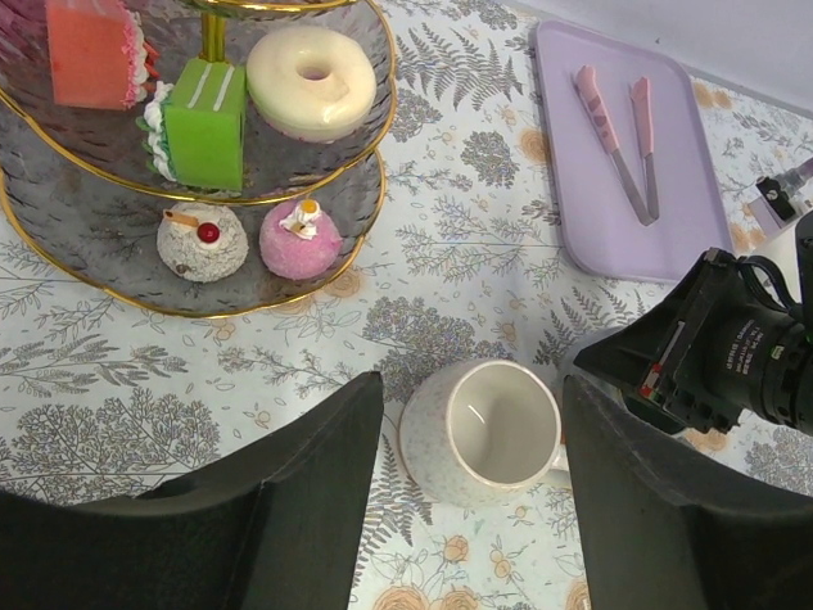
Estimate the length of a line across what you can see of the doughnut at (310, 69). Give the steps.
Actual span ≈ 6.6 cm
Edges: (248, 84), (375, 84)
Span in pixels = 375 - 248 = 127 px
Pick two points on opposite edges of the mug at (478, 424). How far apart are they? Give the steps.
Actual span ≈ 8.7 cm
Edges: (469, 360), (490, 505)
Span in pixels = sqrt((490 - 469)^2 + (505 - 360)^2) = 147 px
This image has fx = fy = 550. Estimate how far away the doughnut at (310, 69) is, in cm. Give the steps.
Depth = focal length * actual span / span in pixels = 550 * 6.6 / 127 = 28.6 cm
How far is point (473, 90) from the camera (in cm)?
53.9
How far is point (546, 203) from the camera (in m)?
0.529
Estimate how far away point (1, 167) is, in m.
0.322
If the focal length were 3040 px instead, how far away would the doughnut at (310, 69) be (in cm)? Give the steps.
Depth = focal length * actual span / span in pixels = 3040 * 6.6 / 127 = 158.0 cm
